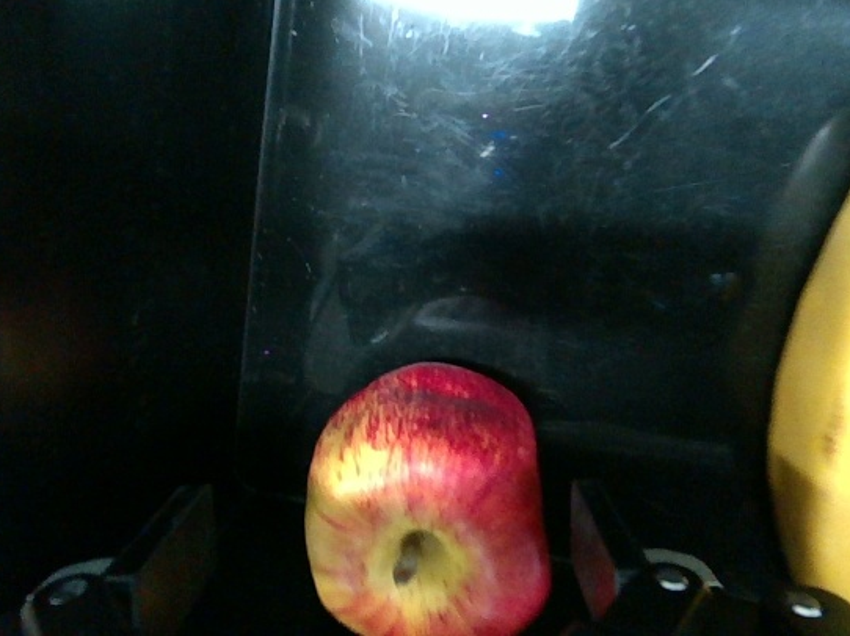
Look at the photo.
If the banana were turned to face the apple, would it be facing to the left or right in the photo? left
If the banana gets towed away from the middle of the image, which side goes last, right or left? left
